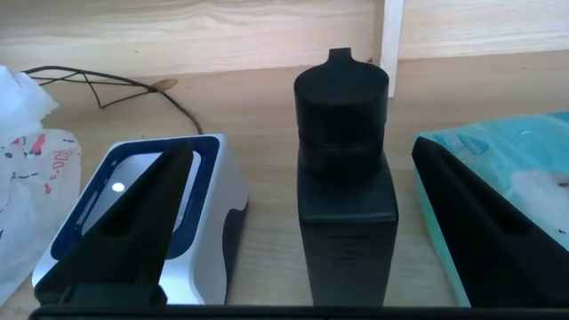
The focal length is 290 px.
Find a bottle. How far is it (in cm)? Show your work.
Location: (345, 178)
Edge pixels: (297, 180), (390, 175)
Apparent span = √((390 − 297)² + (180 − 175)²) = 93 px
Physical span ≈ 3.4 cm
Depth = focal length × physical span ÷ apparent span = 290 × 3.4 ÷ 93 = 10.6 cm
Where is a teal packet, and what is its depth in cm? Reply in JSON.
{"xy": [510, 178], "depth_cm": 14.3}
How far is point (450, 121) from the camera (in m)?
0.296
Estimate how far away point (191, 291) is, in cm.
14.4
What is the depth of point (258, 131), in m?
0.347
